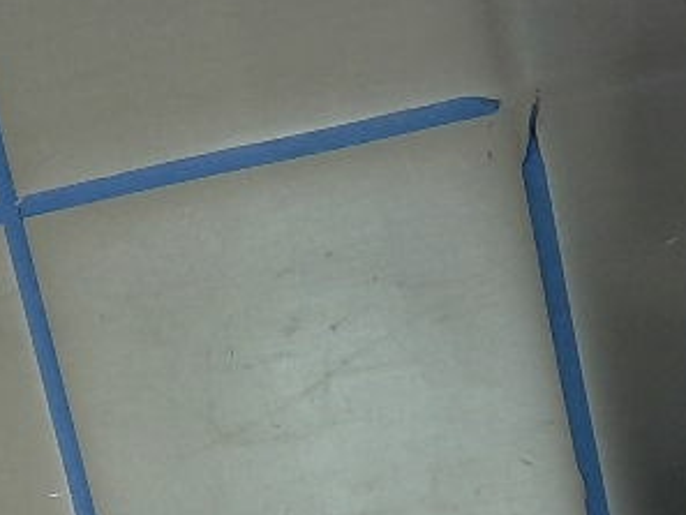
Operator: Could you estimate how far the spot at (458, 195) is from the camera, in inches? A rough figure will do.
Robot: Roughly 18 inches from the viewpoint.
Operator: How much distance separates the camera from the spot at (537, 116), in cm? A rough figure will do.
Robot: It's roughly 46 centimetres from the lens.
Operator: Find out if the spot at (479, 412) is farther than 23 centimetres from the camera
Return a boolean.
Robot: true
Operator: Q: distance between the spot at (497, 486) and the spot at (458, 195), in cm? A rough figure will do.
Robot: My estimate is 13 centimetres.
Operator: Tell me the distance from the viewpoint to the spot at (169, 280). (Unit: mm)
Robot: The spot at (169, 280) sits about 497 millimetres away.
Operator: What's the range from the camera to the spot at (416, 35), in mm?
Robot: The camera is 465 millimetres from the spot at (416, 35).
